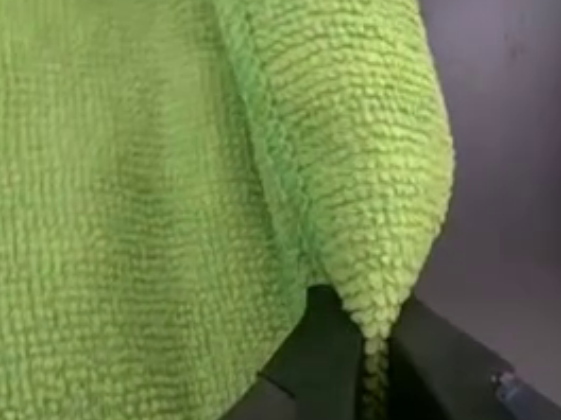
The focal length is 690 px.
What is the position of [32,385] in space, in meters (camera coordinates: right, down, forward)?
(-0.038, 0.027, 0.107)

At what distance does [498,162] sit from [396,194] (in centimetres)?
8.7

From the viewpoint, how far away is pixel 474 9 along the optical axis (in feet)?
0.603

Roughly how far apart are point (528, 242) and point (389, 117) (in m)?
0.090

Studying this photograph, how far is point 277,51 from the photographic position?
10.9cm

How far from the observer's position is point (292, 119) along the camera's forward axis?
0.350 feet

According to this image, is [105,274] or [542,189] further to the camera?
[542,189]

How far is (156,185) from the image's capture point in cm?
12.3

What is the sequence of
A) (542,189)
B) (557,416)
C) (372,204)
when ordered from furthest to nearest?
(542,189), (372,204), (557,416)

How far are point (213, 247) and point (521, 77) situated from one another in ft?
0.364

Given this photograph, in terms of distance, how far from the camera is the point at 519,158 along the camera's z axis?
18.1 centimetres

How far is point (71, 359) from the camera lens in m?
0.110

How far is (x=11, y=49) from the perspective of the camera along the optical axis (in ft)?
0.380

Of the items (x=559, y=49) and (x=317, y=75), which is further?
(x=559, y=49)

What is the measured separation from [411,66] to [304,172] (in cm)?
2.4

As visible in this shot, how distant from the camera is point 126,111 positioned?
12.4cm

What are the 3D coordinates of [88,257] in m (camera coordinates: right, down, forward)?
(-0.032, 0.008, 0.115)

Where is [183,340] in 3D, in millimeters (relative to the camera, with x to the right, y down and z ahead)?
(-16, 22, 118)

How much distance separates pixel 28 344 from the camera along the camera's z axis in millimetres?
108

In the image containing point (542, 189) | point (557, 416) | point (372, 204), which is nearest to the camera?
point (557, 416)

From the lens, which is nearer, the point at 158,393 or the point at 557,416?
the point at 557,416
